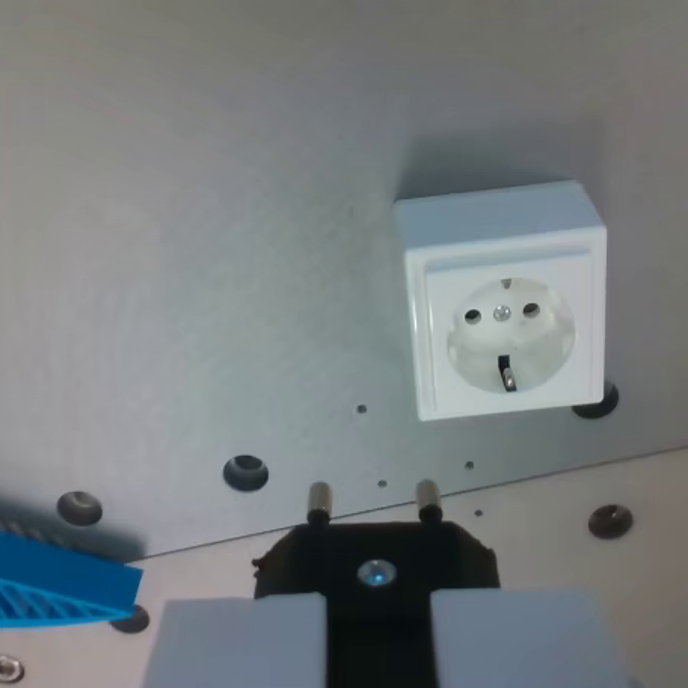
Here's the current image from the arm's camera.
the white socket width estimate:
6.2 cm
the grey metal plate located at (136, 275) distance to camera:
32.5 cm
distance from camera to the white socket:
27.7 cm
